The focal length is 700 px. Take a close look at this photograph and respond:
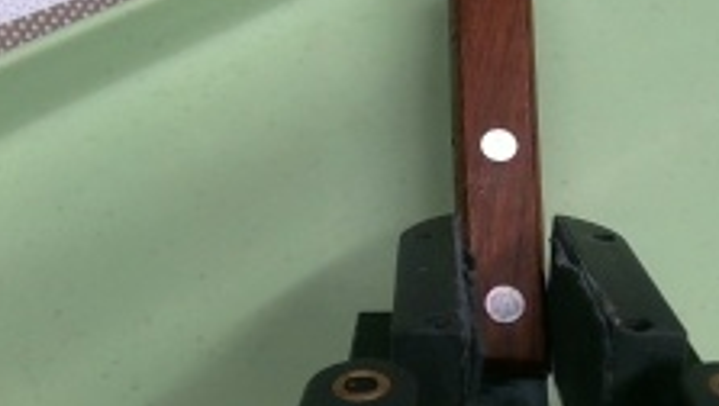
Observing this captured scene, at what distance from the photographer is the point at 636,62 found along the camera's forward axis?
0.154 m

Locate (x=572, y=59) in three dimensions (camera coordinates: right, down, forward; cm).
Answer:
(4.8, -3.2, 15.2)

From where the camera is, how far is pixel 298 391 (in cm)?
11.3

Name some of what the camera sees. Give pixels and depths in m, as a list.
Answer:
- brown wooden handle (494, 117): 0.098 m

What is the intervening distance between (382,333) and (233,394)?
0.120 feet

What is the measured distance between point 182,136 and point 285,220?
26 millimetres

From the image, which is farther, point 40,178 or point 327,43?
point 327,43

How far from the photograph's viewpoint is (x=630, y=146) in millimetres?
142

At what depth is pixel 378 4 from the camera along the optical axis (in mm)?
154

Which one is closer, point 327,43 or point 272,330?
point 272,330

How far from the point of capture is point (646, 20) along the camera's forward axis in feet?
0.526

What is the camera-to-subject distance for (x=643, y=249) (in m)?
0.131

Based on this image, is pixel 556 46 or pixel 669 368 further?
pixel 556 46

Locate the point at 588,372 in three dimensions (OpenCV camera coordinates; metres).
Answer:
(0.025, 0.019, 0.074)

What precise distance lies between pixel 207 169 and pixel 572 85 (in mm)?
78

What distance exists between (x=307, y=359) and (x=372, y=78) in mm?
60

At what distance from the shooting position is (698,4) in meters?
0.165

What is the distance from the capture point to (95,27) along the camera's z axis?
13.2cm
